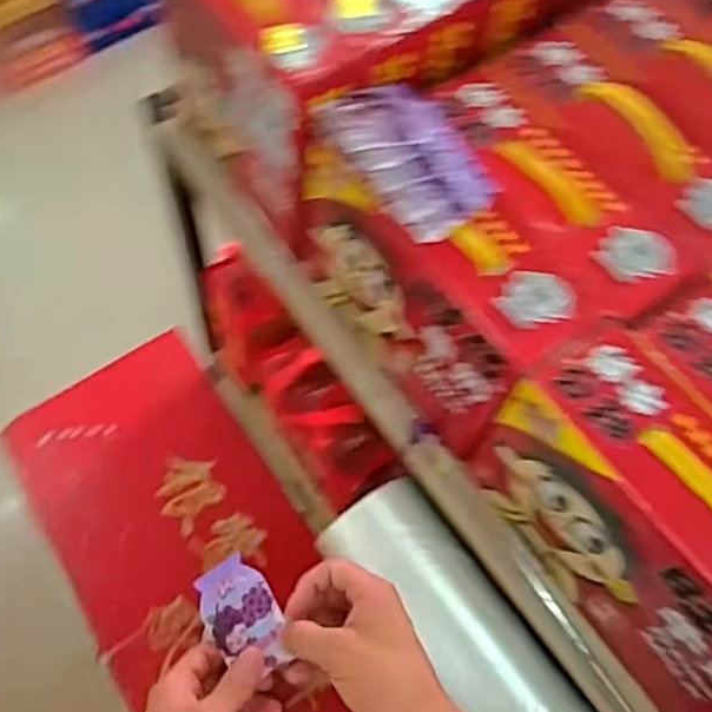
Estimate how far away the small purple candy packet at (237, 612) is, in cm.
52.3
